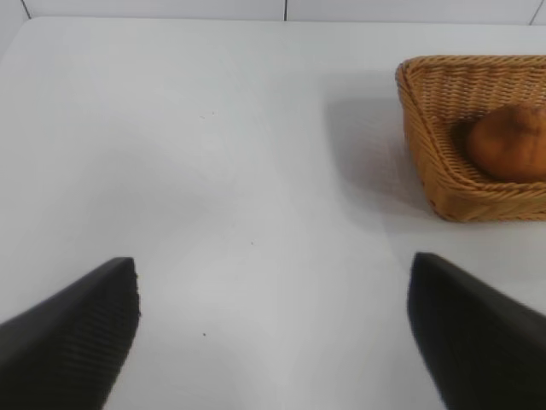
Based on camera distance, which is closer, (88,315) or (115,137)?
(88,315)

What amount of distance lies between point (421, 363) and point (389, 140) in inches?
10.14

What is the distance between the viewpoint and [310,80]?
0.59 metres

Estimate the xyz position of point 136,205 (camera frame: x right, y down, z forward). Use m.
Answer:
(-0.144, 0.012, 0.449)

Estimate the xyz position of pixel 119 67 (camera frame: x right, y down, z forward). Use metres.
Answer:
(-0.209, -0.166, 0.585)

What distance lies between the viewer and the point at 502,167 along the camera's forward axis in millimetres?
452

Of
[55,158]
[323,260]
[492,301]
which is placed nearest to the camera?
[492,301]

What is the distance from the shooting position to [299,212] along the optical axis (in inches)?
17.82

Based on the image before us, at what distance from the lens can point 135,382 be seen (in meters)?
0.35

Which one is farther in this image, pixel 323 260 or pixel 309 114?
pixel 309 114

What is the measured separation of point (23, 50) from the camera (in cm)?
59.8

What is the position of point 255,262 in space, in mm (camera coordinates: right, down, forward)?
(-22, 65, 415)

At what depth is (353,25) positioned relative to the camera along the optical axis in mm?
674

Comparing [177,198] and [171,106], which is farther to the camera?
[171,106]

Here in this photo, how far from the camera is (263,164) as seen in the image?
492 millimetres

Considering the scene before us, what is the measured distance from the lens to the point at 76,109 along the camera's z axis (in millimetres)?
532

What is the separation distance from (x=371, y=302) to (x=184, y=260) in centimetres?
17.5

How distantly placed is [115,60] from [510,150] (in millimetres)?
494

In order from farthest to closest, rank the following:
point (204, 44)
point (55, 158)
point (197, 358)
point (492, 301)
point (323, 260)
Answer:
1. point (204, 44)
2. point (55, 158)
3. point (323, 260)
4. point (197, 358)
5. point (492, 301)

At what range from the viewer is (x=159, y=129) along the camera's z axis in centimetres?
51.8

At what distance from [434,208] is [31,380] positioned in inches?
16.63

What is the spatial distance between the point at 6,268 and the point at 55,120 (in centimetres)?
19.6

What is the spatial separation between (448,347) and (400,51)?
0.60 m
